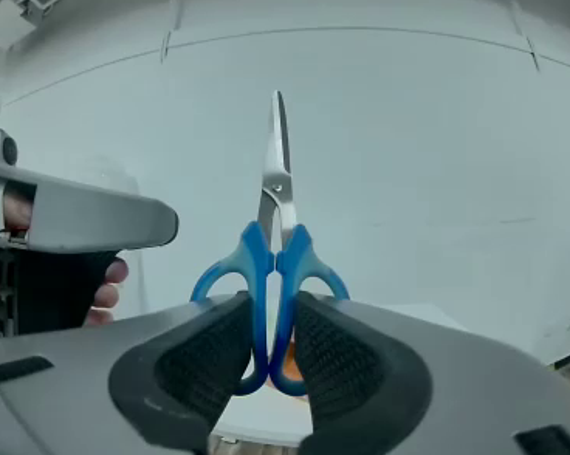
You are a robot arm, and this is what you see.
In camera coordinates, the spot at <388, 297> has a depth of 43in.
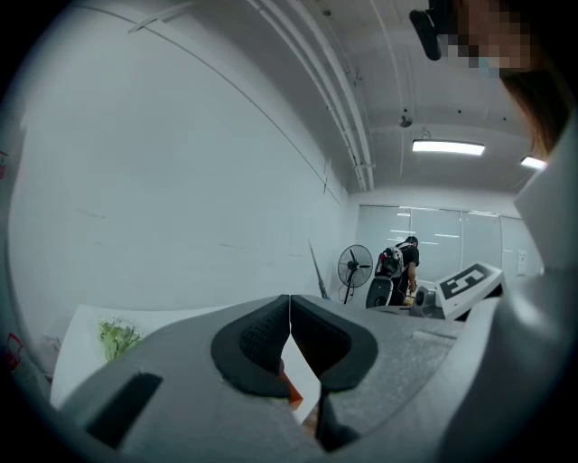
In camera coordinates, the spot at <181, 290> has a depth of 23in.
